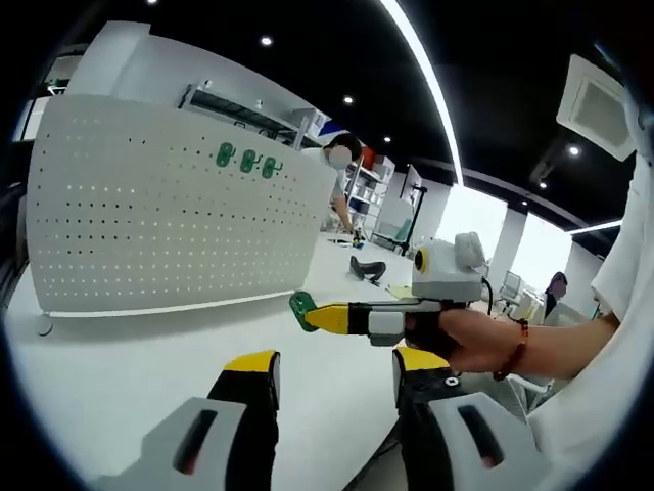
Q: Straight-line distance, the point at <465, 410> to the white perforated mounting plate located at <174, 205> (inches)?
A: approx. 16.2 in
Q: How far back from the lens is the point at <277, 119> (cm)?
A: approx. 221.0 cm
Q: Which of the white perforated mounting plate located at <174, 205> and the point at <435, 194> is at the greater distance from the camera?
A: the point at <435, 194>
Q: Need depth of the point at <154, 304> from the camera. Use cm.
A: approx. 30.4 cm
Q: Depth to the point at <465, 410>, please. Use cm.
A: approx. 4.6 cm
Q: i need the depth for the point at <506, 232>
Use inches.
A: approx. 163.2 in
